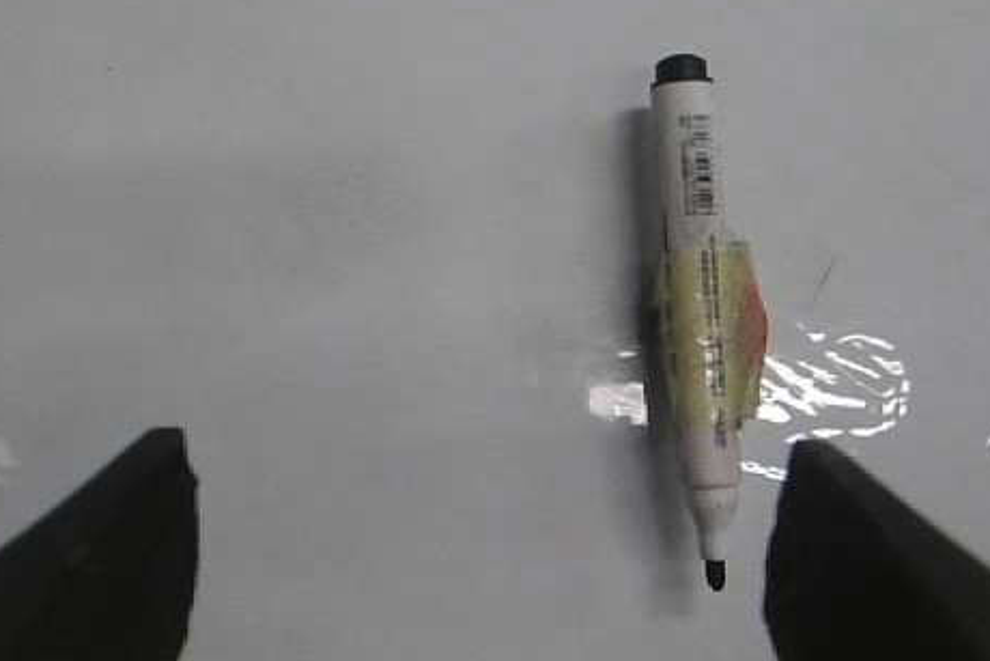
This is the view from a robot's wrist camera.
(1) Does reaching the marker at pixel <713, 326> mean moving the hand left or right?
Solution: Right.
(2) If the hand keeps moving straight where it points, how far until the fingertips are level with the marker at pixel <713, 326>?
Solution: About 13.2 cm.
